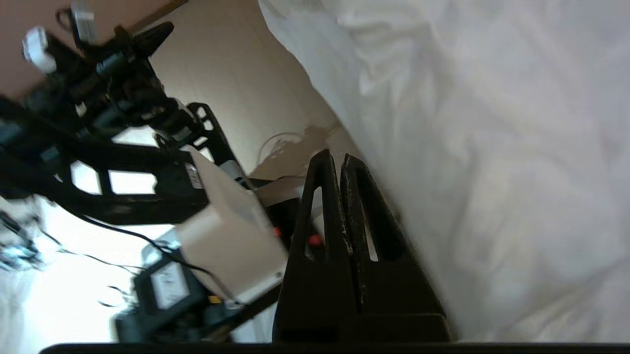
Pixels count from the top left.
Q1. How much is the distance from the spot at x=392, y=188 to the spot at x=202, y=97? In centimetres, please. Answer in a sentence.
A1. The 3D distance between the spot at x=392, y=188 and the spot at x=202, y=97 comes to 130.6 cm.

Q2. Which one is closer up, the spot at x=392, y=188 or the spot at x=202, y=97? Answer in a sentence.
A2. From the camera's viewpoint, the closer of the spot at x=392, y=188 and the spot at x=202, y=97 is the spot at x=392, y=188.

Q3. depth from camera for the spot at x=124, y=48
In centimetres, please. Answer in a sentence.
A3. The estimated depth of the spot at x=124, y=48 from the camera is 50.6 cm.

